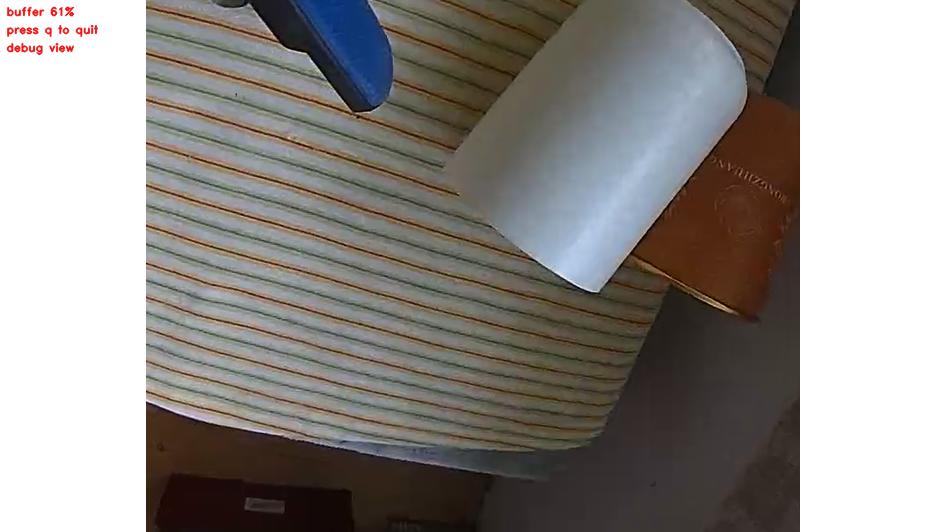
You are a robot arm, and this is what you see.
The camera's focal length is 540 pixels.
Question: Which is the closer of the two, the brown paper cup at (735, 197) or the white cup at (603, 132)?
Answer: the white cup

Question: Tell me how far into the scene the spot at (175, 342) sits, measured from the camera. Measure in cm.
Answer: 24.2cm

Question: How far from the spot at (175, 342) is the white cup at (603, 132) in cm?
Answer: 22.4cm

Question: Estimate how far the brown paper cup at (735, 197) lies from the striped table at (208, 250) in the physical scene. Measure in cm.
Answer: 22.4cm

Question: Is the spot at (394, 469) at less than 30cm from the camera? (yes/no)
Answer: no

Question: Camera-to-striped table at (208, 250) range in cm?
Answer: 22.5cm

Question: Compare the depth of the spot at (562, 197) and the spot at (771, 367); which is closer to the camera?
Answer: the spot at (562, 197)

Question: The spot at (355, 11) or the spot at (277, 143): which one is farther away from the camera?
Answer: the spot at (277, 143)

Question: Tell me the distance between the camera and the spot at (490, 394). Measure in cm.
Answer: 27.3cm

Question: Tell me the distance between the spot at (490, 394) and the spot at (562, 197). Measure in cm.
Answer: 14.2cm

